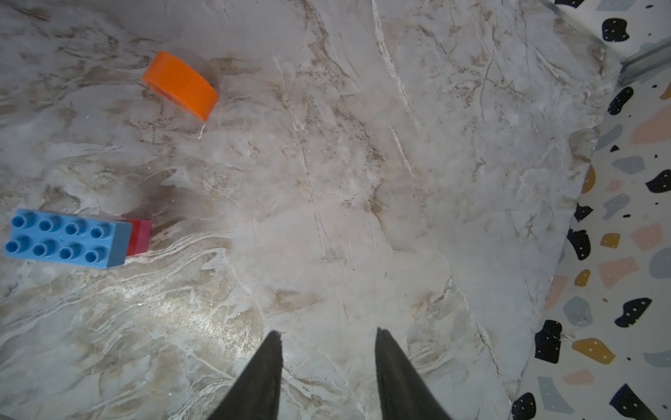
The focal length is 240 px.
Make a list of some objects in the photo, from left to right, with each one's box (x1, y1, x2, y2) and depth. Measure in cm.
- red toy brick: [127, 219, 152, 256], 22.9 cm
- orange plastic block: [142, 51, 219, 122], 22.4 cm

